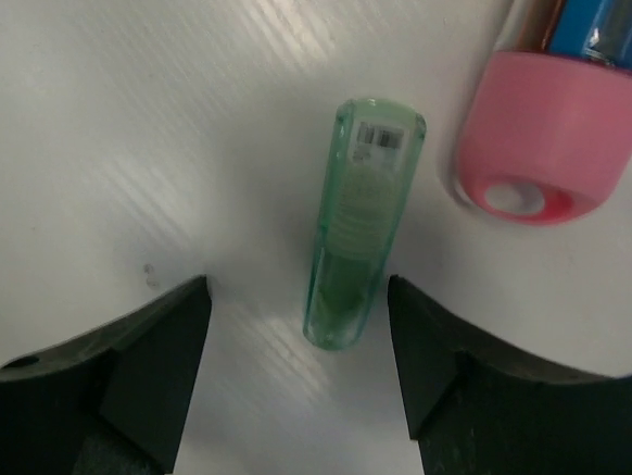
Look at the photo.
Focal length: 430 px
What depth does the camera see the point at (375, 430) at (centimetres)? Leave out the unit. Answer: 17.2
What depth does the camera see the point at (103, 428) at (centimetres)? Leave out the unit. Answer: 7.5
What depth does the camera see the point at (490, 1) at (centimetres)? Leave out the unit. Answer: 12.6
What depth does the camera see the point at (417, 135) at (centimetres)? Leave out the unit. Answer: 12.9
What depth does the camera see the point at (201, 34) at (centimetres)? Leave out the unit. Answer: 12.7
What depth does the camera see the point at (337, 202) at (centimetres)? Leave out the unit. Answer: 13.2
